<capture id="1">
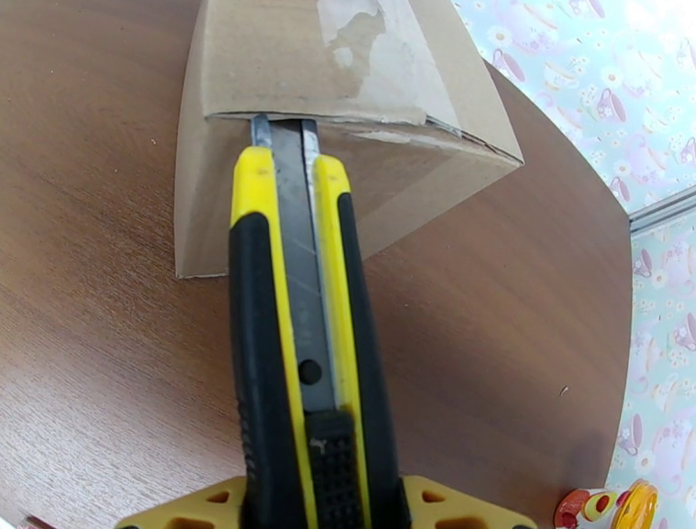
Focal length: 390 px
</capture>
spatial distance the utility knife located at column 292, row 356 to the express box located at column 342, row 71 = 8cm
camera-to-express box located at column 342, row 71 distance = 10cm
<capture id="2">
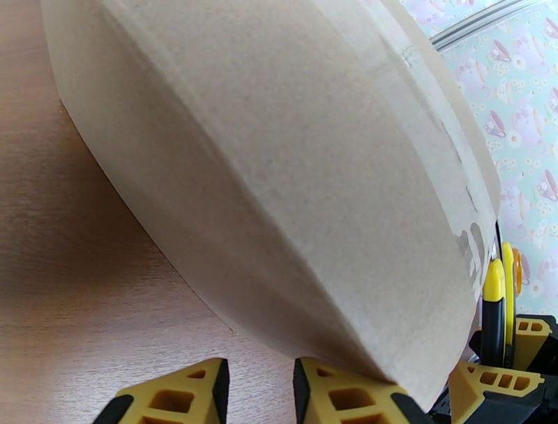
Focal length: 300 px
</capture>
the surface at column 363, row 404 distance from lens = 6cm
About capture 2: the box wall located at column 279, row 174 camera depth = 5cm
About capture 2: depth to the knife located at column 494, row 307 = 10cm
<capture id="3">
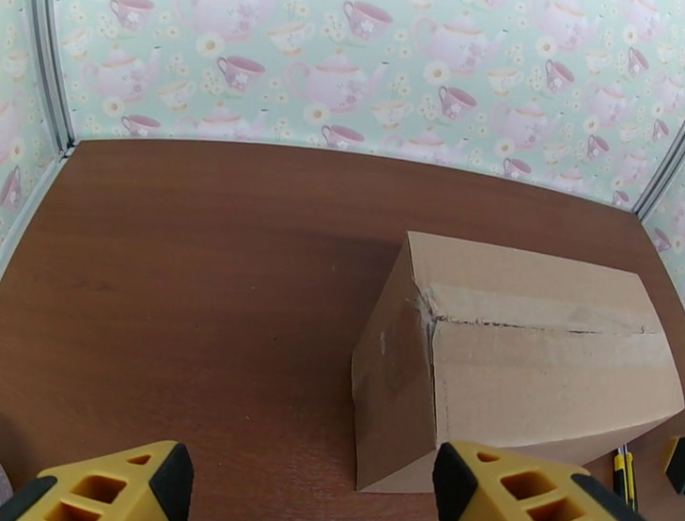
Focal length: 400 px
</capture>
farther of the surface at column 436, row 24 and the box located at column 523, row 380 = The surface at column 436, row 24
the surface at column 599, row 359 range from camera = 20cm
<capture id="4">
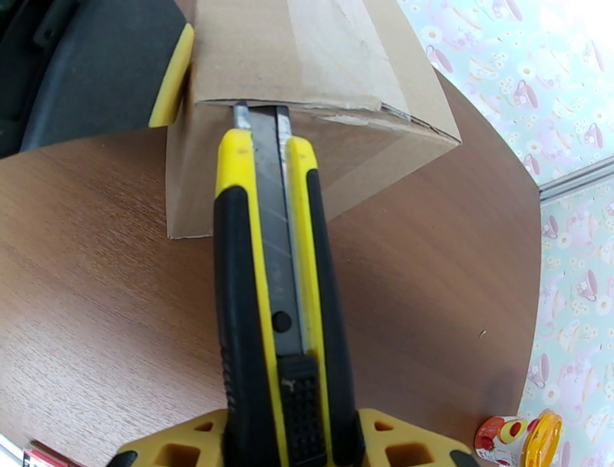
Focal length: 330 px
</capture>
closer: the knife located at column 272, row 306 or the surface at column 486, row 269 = The knife located at column 272, row 306
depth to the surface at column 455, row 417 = 31cm
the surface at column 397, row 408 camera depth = 28cm
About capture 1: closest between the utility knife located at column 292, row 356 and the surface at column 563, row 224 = The utility knife located at column 292, row 356
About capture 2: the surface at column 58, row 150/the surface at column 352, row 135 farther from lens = The surface at column 58, row 150
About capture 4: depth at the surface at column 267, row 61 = 9cm
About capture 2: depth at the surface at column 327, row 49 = 6cm
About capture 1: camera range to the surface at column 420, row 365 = 28cm
